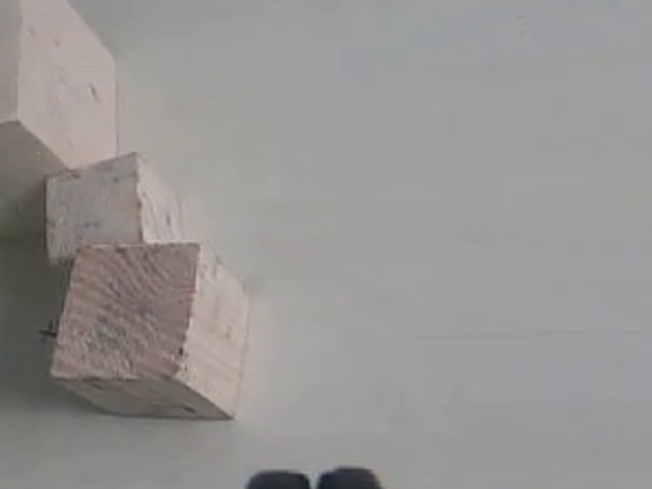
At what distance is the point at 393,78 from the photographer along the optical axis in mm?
434

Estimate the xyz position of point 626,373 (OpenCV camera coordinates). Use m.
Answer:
(0.098, 0.042, 0.359)

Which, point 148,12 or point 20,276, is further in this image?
point 148,12

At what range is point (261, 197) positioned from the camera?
0.429 m

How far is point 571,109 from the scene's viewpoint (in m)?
0.405

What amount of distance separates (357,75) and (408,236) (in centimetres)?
7.7

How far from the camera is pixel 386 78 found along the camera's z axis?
43.5cm

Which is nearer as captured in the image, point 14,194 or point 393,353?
point 393,353

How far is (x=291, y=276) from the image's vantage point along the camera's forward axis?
1.345 ft

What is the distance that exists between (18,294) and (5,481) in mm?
77

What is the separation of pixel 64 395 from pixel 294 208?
0.114 m

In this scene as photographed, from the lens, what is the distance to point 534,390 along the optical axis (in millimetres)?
365

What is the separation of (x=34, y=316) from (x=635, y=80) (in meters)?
0.250

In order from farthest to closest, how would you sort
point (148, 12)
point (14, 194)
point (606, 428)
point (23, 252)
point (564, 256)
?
1. point (148, 12)
2. point (23, 252)
3. point (14, 194)
4. point (564, 256)
5. point (606, 428)

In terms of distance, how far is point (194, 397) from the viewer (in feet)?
1.206

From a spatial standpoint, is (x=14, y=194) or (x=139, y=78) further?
(x=139, y=78)

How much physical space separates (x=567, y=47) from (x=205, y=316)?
0.172 m

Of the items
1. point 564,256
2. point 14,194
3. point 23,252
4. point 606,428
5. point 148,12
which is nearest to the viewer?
point 606,428

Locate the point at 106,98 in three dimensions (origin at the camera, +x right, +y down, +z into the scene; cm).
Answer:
(-9.3, -6.2, 45.8)

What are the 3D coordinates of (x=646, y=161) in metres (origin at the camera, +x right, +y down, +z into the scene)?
(0.113, -0.029, 0.388)

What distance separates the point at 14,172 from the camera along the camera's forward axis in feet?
1.329

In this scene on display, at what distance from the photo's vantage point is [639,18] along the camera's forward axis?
0.413 metres

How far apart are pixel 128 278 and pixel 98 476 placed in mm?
81
